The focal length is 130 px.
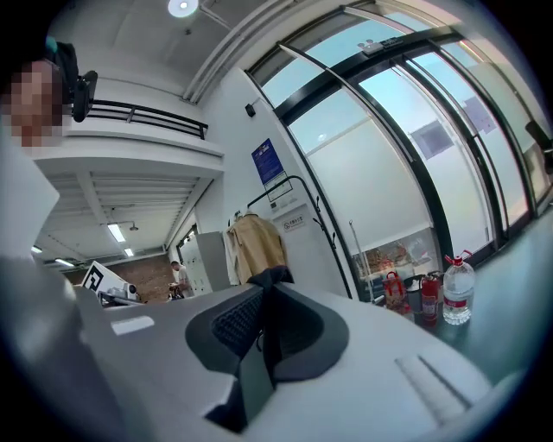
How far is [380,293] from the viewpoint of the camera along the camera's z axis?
1.092 meters

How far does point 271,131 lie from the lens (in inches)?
52.86

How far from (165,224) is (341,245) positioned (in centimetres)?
458.8

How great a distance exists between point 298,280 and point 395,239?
3.581 ft

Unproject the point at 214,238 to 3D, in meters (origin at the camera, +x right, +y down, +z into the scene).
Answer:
(-0.946, 0.309, 1.942)

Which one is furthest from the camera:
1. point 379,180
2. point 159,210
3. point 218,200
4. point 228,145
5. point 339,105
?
point 159,210

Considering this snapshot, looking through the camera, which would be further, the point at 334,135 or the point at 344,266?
the point at 334,135

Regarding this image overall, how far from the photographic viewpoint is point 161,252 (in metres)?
4.874

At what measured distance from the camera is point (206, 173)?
1866 millimetres

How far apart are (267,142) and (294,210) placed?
2.798 ft

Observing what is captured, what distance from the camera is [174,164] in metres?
1.362

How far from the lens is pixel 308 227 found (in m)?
1.232

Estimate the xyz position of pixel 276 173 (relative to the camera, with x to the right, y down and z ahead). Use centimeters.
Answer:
(1.3, -49.0, 134.4)

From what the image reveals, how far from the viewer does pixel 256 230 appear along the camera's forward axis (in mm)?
1277

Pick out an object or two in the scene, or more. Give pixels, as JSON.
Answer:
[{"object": "strap", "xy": [251, 370]}]

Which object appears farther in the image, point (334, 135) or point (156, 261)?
point (156, 261)

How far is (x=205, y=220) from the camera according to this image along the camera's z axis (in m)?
2.428

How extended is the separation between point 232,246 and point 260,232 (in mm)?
304
